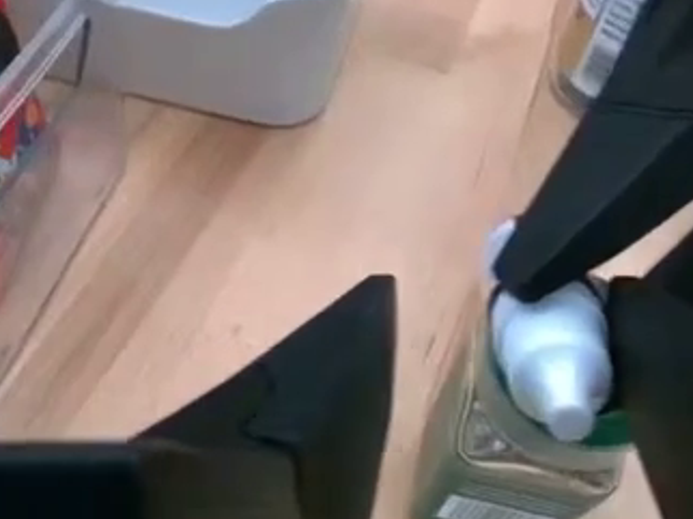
**Question:** Hey, is the hand aimed at the spice jar @ (506, 466) to within about 3.6 centimeters?
**Answer:** no

**Question:** What's the approach distance from the fingertips to the spice jar @ (506, 466)? Use a full sentence.
**Answer:** In the gripper's forward direction, the gap from the tips to the spice jar @ (506, 466) measures 3.6 centimeters.

**Question:** I want to know the distance between the gripper fingertips and the white cap @ (549, 362). Use a full sentence.
**Answer:** The distance separating the white cap @ (549, 362) from the fingertips is 1.4 centimeters.

